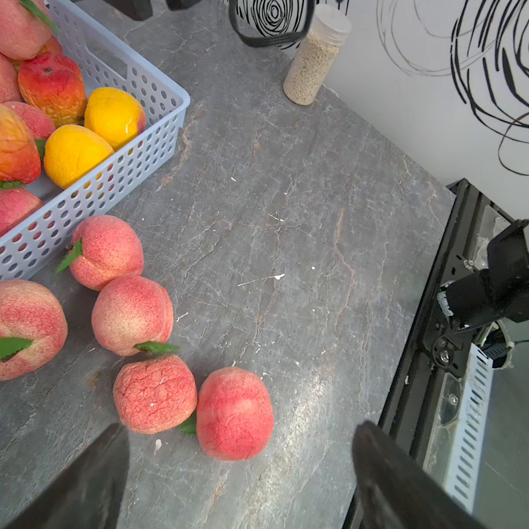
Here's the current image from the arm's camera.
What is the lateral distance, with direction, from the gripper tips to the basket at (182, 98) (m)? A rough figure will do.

left: 0.07

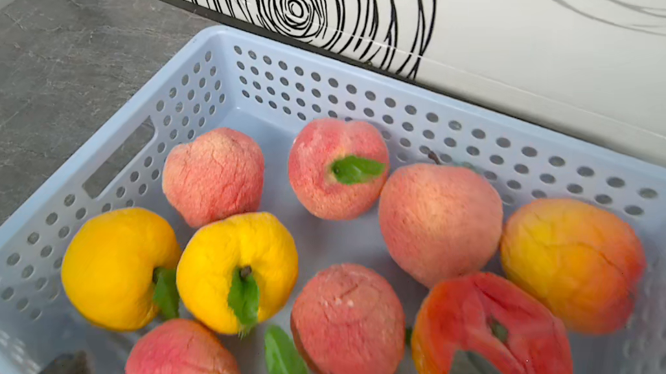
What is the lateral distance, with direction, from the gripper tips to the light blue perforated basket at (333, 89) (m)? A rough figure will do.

right: 0.05

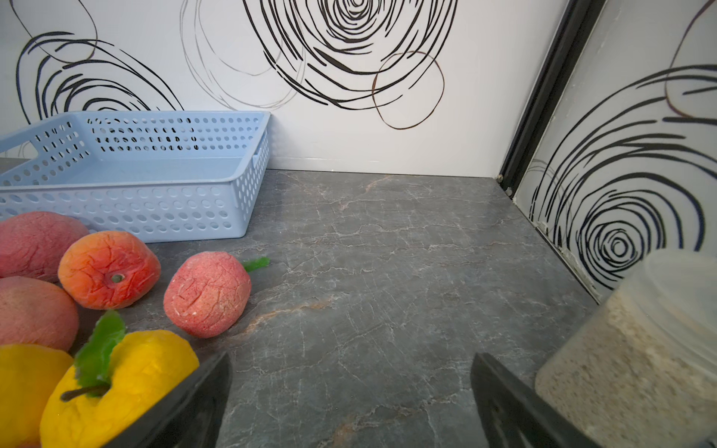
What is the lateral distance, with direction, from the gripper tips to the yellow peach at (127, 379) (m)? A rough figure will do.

left: 0.13

